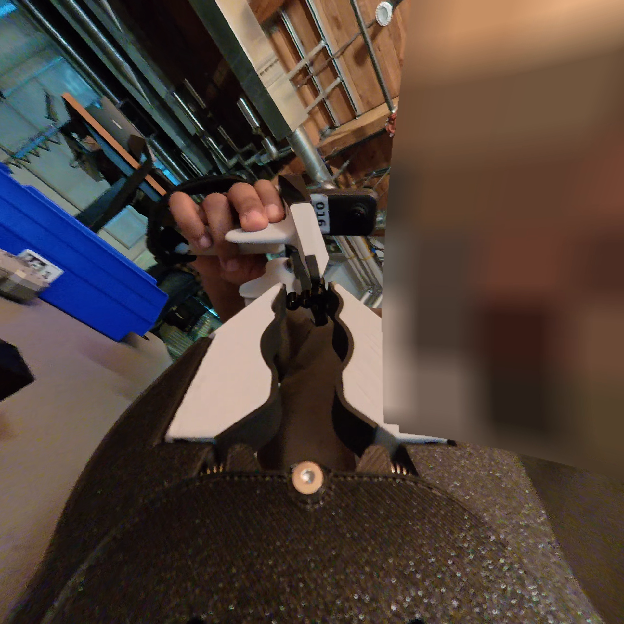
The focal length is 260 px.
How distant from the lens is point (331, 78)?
8.906ft

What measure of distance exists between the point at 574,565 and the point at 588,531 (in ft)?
0.073

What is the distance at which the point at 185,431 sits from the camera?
0.211 ft

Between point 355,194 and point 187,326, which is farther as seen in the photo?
point 187,326

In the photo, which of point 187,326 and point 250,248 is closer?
point 250,248

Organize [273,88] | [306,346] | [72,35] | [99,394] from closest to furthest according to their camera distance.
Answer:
[99,394], [306,346], [273,88], [72,35]

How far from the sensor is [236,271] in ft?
0.765

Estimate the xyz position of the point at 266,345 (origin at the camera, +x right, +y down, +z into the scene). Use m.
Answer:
(-0.017, 0.012, 0.095)

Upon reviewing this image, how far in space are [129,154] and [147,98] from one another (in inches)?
156.19

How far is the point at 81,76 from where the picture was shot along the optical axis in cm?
459.4

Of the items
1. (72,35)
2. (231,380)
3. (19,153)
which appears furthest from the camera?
(72,35)

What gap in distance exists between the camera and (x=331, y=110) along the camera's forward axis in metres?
2.944

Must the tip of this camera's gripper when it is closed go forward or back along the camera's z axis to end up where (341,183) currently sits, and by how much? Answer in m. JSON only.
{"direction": "forward", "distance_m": 3.364}

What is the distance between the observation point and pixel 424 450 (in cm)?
6.1

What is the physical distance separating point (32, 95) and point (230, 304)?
7.044m

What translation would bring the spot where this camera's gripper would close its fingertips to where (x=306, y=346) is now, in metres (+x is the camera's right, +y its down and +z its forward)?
(-0.008, 0.069, 0.255)

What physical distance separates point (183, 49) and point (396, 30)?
2726mm

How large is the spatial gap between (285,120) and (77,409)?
2.882m

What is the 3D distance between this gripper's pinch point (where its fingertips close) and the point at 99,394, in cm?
24.6

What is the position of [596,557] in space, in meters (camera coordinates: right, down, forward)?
(0.163, 0.141, 0.150)

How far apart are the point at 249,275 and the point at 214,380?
0.563 ft

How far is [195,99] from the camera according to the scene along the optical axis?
12.423 ft

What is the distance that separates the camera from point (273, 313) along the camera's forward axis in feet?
0.353

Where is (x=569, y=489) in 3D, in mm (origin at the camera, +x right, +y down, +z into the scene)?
(174, 120, 177)

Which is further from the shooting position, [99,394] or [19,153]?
[19,153]

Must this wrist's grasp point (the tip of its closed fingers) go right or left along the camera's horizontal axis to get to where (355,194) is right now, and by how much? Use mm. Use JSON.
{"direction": "right", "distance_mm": 42}

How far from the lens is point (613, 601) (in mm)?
136
